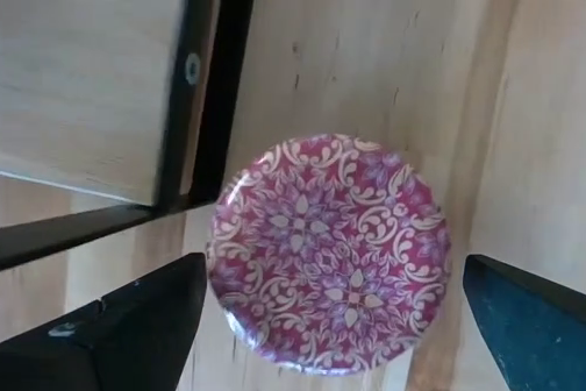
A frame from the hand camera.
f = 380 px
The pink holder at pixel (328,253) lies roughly 18 millimetres from the fingertips.
